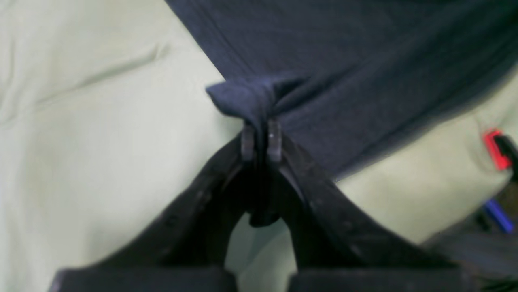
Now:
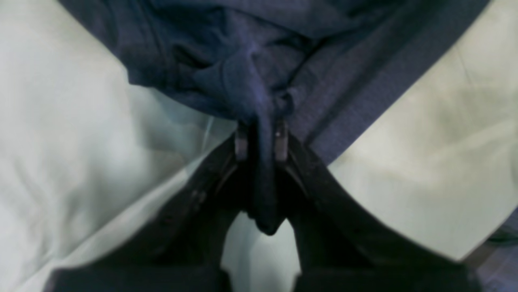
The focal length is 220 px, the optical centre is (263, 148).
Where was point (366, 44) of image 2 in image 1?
[305, 15]
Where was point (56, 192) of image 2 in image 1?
[18, 81]
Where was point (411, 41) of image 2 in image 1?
[344, 21]
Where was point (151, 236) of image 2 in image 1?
on the gripper
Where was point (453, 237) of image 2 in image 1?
[397, 221]
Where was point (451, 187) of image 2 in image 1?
[390, 162]
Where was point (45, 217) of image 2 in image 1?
out of view
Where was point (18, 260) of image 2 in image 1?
out of view
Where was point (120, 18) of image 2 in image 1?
out of view
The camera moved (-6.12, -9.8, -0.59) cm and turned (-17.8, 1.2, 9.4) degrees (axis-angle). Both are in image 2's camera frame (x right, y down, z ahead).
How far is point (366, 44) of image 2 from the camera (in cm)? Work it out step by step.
In image 1: (305, 15)
Lens distortion: small
With the camera's turn undone = (305, 15) rotated by (17.8, -1.2, -9.4) degrees = (277, -111)
Shift in y = -111 − 44 = -155 px
Pixels from centre = -111 − 148 = -259 px
Depth = (focal length × move down − pixels from centre × move ahead) / shift = (220 × (-9.8) − (-259) × (-0.59)) / (-155) = (-2156 − 152.81) / (-155) = -2308.81 / (-155) = 14.9 cm
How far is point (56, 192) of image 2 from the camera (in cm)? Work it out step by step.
In image 1: (18, 81)
Lens distortion: too large to triangulate
Depth ≈ 14.9 cm
